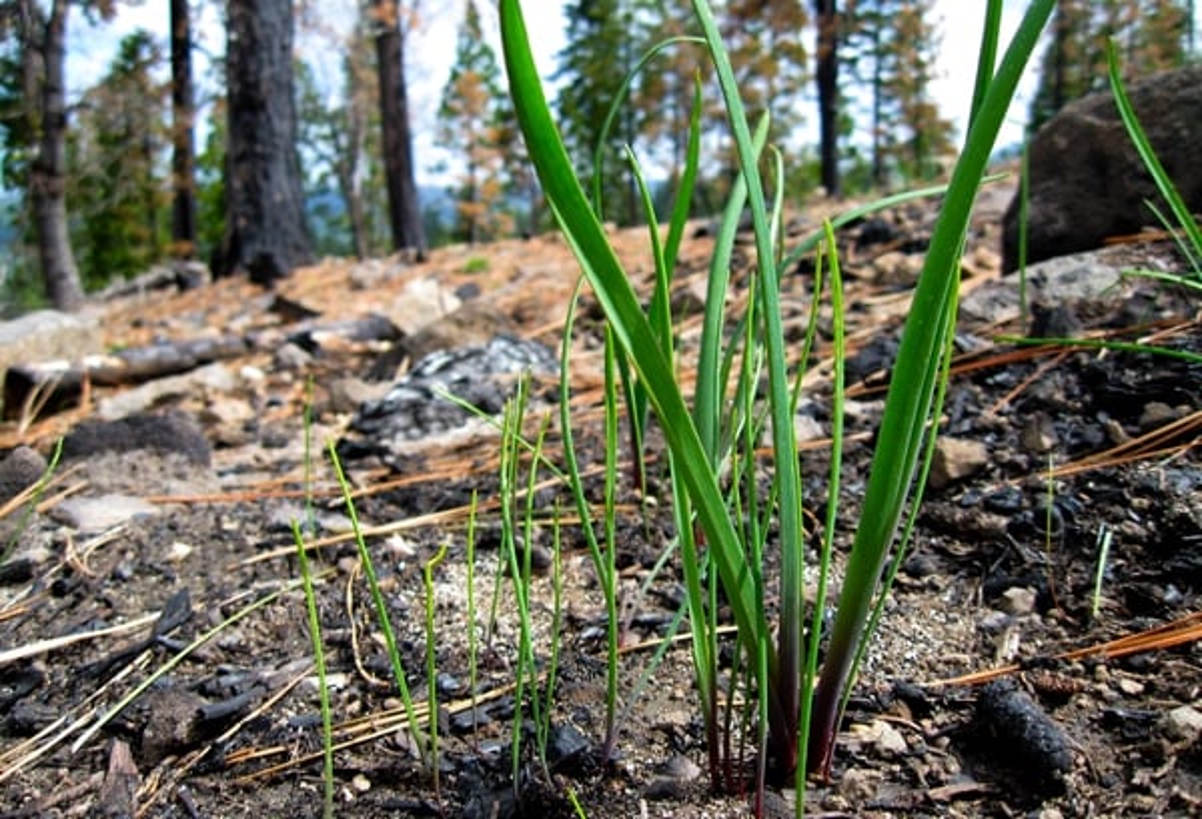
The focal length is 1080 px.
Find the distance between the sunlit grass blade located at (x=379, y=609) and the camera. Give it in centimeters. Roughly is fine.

31 cm from the camera.

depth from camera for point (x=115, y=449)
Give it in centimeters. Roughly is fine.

I'd say 65 cm.

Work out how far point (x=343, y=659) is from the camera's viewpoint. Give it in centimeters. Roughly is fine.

Roughly 41 cm.

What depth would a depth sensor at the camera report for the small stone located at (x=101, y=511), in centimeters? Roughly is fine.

It's about 55 cm away.

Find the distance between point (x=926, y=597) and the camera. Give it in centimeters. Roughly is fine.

40 cm, roughly.

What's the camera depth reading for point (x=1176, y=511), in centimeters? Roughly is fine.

It's roughly 39 cm from the lens.

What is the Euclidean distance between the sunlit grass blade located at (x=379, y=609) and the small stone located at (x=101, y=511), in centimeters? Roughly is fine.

Close to 31 cm.

